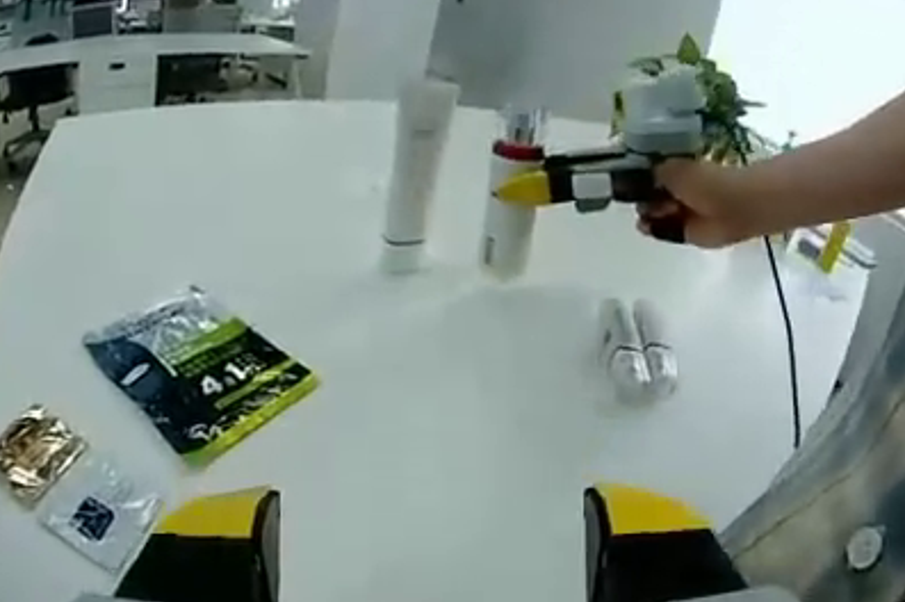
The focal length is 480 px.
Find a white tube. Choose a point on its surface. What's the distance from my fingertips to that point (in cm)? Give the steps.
Where the fingertips would meet: at (415, 457), depth ≈ 12.4 cm
White tube: at (427, 103), depth ≈ 40.1 cm
Ahead = object depth - fingertip depth = 40.1 - 12.4 = 27.7 cm
Right of the fingertips ≈ 0.4 cm
Down from the fingertips ≈ -19.6 cm
Total distance = sqrt(ahead^2 + right^2 + down^2) = sqrt(27.7^2 + 0.4^2 + (-19.6)^2) = 33.9 cm
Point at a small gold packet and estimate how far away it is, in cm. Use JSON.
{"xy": [35, 448], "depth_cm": 20.7}
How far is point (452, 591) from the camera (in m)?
0.207
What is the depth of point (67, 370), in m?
0.268
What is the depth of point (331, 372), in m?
0.334
